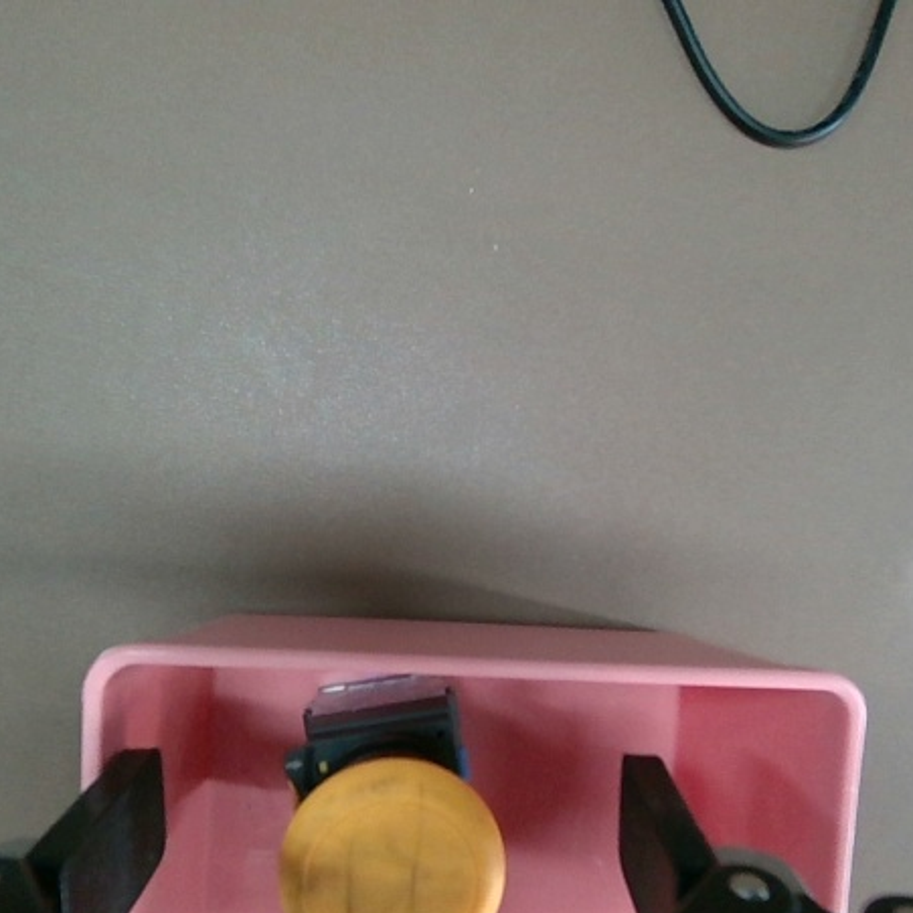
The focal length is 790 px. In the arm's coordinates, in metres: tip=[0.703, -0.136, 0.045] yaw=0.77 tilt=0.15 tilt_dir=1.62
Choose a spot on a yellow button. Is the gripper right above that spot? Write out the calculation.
Yellow button: pixel (389, 867)
Spot straight below the gripper: (399, 774)
Gap right in the picture ≈ -0.003 m
Gap up in the picture ≈ -0.003 m
Picture right, in the arm's axes = (cos(yaw), sin(yaw)) = (cos(0.77), sin(0.77)) = (0.718, 0.696)
Picture up, in the arm's axes = (-sin(yaw), cos(yaw)) = (-0.696, 0.718)
Move = gap right * picture right + gap up * picture up = -0.003 * (0.718, 0.696) + (-0.003) * (-0.696, 0.718) = (0.000, -0.004) m
Target = tip + move = (0.703, -0.136) + (0.000, -0.004) = (0.703, -0.140) m
Distance to move = sqrt(0.000^2 + (-0.004)^2) = 0.004 m
Lined up (within 0.02 m)? 0.004 < 0.02, so yes
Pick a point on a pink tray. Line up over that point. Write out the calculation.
Pink tray: pixel (768, 762)
Spot straight below the gripper: (399, 774)
Gap right in the picture ≈ 0.084 m
Gap up in the picture ≈ -0.004 m
Picture right, in the arm's axes = (cos(yaw), sin(yaw)) = (cos(0.77), sin(0.77)) = (0.718, 0.696)
Picture up, in the arm's axes = (-sin(yaw), cos(yaw)) = (-0.696, 0.718)
Move = gap right * picture right + gap up * picture up = 0.084 * (0.718, 0.696) + (-0.004) * (-0.696, 0.718) = (0.063, 0.056) m
Target = tip + move = (0.703, -0.136) + (0.063, 0.056) = (0.766, -0.080) m
Distance to move = sqrt(0.063^2 + 0.056^2) = 0.084 m
Lined up already (within 0.02 m)? 0.084 >= 0.02, so no
